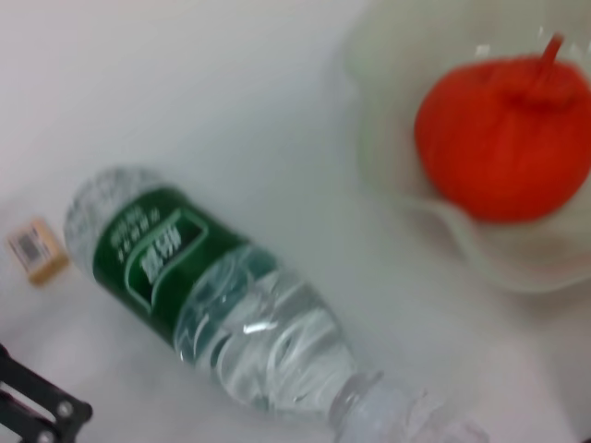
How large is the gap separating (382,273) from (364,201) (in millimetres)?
43

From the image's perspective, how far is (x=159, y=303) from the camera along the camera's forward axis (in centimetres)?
23.4

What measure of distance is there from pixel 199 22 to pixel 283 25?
59 mm

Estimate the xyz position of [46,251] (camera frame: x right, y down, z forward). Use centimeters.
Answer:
(-13.6, 1.5, 30.1)

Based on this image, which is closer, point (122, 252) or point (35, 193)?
point (122, 252)

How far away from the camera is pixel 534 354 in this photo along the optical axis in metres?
0.254

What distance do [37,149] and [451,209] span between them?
0.842ft

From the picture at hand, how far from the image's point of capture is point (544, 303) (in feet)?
0.867

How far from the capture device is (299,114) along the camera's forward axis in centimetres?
33.7

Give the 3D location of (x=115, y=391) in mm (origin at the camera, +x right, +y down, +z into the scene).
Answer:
(-90, 82, 273)

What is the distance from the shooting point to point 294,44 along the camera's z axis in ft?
1.196

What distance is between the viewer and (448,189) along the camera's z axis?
270 millimetres

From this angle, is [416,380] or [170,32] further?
[170,32]

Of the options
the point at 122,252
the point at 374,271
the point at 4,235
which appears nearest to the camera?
the point at 122,252

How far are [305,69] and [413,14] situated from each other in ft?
0.260

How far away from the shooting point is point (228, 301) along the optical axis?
0.225 m

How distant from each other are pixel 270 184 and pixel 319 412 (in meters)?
0.139

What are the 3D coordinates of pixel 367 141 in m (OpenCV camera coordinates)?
(0.038, -0.047, 0.322)

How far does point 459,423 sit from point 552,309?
69mm

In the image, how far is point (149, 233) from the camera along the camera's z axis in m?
0.241

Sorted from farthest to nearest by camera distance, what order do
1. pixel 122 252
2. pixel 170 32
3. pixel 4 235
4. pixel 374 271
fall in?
pixel 170 32
pixel 4 235
pixel 374 271
pixel 122 252

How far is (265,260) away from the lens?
0.778 feet
